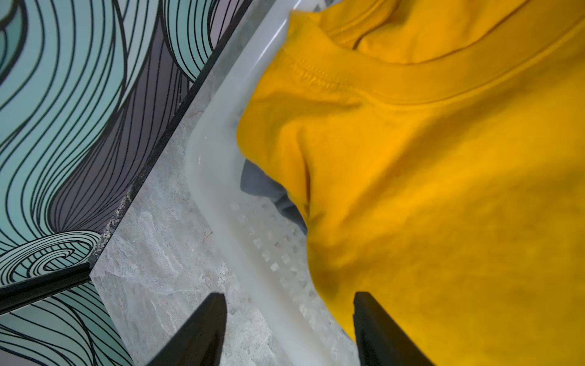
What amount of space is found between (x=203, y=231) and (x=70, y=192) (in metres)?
0.205

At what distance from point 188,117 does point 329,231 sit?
0.887ft

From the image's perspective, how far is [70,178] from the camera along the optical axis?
284 mm

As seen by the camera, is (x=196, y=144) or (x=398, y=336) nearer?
(x=398, y=336)

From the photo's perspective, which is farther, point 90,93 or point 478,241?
point 90,93

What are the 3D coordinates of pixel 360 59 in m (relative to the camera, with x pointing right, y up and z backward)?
(0.041, 0.067, -0.118)

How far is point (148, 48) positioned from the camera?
9.17 inches

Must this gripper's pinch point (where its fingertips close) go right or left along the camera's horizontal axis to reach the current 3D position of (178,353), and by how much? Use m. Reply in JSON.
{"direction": "left", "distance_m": 0.033}

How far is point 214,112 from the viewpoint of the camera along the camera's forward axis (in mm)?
141

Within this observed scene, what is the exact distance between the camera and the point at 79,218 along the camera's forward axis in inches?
13.47

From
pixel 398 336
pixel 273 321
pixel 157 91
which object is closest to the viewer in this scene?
pixel 398 336

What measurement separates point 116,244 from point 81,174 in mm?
147

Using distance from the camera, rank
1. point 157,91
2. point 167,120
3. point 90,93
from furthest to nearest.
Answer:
point 167,120, point 157,91, point 90,93

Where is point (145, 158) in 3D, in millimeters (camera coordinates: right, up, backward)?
(-237, 39, -336)

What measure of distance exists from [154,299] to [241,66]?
0.377 m

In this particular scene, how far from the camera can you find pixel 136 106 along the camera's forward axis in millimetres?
271

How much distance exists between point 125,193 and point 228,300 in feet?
0.853

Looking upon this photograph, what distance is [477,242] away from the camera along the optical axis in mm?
105

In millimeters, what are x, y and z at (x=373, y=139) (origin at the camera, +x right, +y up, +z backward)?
(48, 24, -116)

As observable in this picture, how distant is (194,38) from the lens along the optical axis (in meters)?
0.255

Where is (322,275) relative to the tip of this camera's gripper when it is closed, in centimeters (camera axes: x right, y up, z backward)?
(1.9, 0.0, -2.7)

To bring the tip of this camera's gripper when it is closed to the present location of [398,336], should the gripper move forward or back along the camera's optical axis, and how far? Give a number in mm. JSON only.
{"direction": "back", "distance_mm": 29}

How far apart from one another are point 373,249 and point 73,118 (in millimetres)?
340

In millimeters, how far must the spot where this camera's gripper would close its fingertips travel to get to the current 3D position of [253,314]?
203

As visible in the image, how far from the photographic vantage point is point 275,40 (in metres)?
0.130

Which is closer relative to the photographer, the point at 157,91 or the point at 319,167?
the point at 319,167

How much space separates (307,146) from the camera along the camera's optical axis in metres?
0.118
